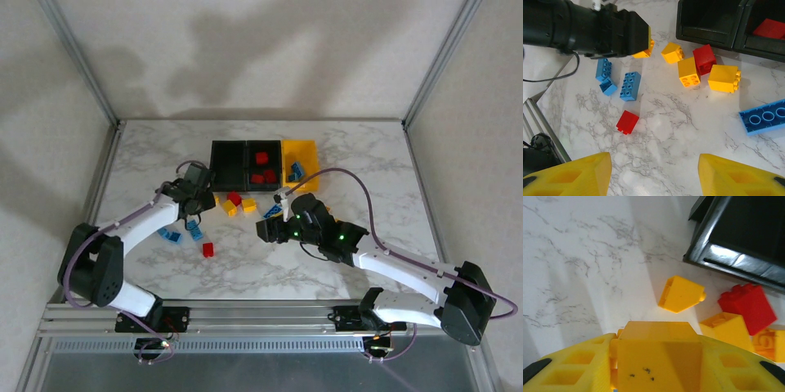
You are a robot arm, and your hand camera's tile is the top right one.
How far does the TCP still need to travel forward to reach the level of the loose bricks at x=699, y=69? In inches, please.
8.5 in
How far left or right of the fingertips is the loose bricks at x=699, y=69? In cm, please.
7.8 cm right
